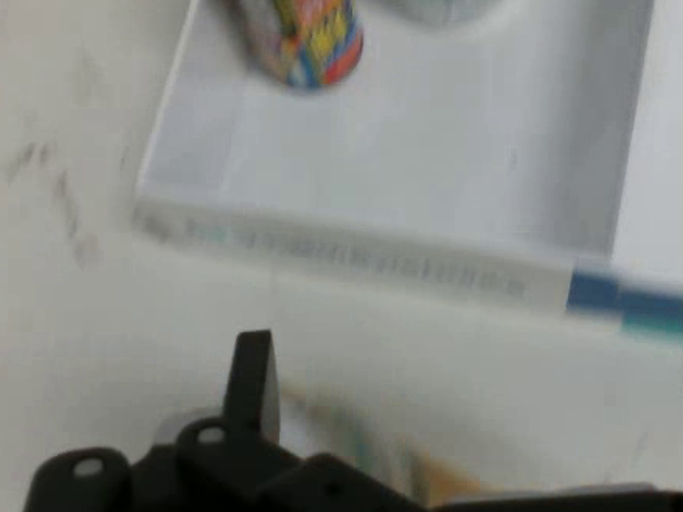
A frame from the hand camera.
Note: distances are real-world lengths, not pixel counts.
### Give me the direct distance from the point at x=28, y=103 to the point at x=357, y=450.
259 millimeters

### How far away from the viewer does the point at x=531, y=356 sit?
420 millimeters

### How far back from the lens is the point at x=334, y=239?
384 millimeters

